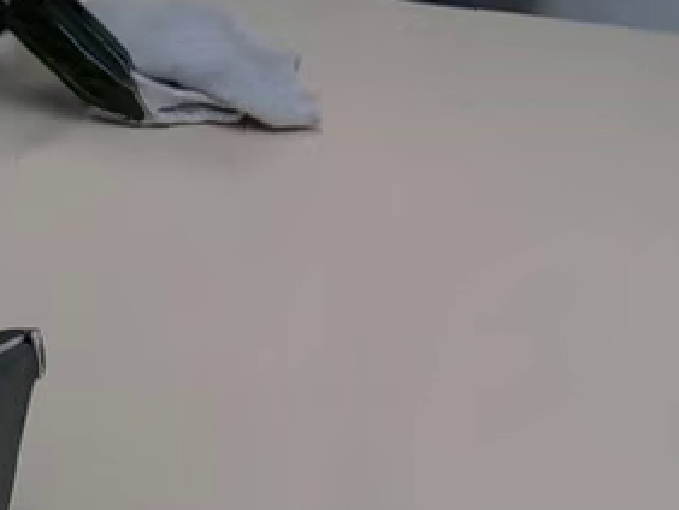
Which one is less deep in the scene, point (32, 46) or point (22, 364)?
Answer: Point (22, 364).
camera to point (111, 116) distance pls
Answer: 44 cm.
What's the z-distance of point (328, 87) from the camera?
Answer: 54 cm.
Straight-line distance, point (32, 46) to point (111, 116)?
Answer: 5 cm.
Does point (54, 140) sit beyond the 20 cm mark from the camera? (Y/N)
Answer: Y.
